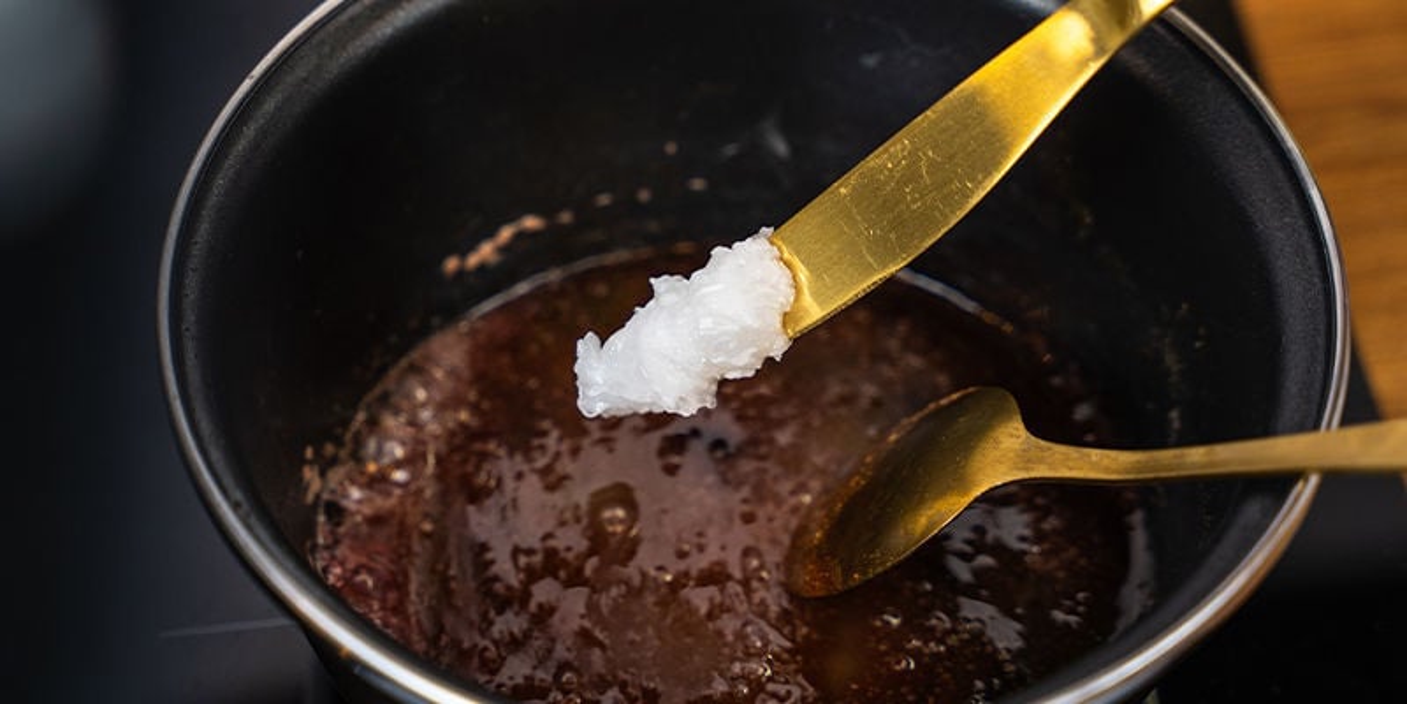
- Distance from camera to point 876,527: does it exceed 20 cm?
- yes
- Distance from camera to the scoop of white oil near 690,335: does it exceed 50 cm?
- no
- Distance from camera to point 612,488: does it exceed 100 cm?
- no
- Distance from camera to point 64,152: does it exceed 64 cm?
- no
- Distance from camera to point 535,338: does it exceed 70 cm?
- no
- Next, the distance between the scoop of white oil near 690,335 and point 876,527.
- about 4.8 cm
